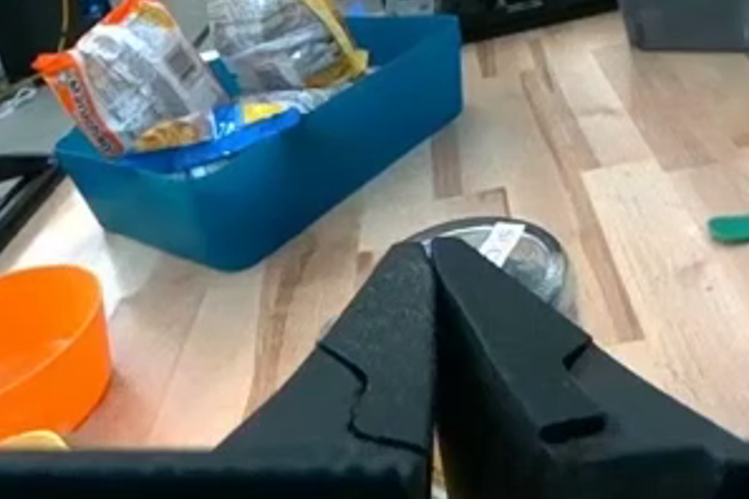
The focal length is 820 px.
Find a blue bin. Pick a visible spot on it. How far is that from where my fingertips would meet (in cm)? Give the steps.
Where the fingertips would meet: at (423, 274), depth ≈ 11.0 cm
Blue bin: at (266, 162), depth ≈ 47.3 cm
Forward = object depth − fingertip depth = 47.3 − 11.0 = 36.3 cm
Right of the fingertips ≈ -5.7 cm
Down from the fingertips ≈ -0.1 cm
Straight-line distance = √(forward² + right² + down²) = √(36.3² + (-5.7)² + (-0.1)²) = 36.7 cm
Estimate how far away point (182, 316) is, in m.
0.449
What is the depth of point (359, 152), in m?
0.530
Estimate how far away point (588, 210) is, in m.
0.441
